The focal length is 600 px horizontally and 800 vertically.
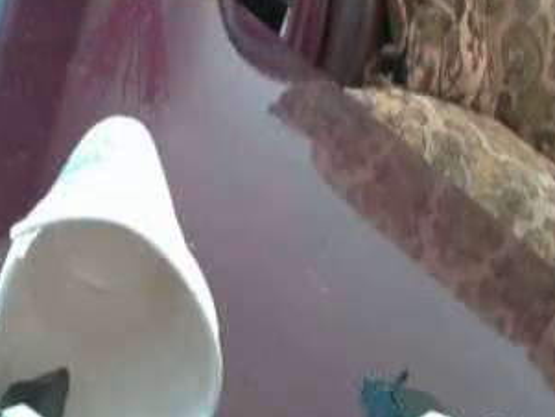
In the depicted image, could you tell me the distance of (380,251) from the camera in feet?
1.55

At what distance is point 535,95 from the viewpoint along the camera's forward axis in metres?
1.56

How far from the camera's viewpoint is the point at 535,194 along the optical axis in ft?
3.68

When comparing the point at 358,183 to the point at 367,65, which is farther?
the point at 367,65

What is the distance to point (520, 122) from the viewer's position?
5.142ft

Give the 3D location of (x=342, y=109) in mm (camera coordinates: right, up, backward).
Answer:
(68, 83, -689)

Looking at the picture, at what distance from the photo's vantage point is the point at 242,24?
71.9 centimetres

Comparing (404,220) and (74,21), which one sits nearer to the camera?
(74,21)

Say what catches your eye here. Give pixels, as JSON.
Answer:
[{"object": "toppled paper cup", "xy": [100, 290]}]

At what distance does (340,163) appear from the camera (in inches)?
22.15

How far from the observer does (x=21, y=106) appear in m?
0.33

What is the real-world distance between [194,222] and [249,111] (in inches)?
7.46

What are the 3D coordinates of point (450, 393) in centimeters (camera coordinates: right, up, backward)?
(10.1, -8.3, -38.1)

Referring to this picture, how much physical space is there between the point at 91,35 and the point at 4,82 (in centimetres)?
12.7

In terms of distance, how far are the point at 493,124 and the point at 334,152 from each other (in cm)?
96.2

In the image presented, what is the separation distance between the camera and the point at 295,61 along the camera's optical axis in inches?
28.62

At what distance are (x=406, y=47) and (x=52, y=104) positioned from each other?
38.06 inches

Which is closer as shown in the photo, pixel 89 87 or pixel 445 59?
pixel 89 87
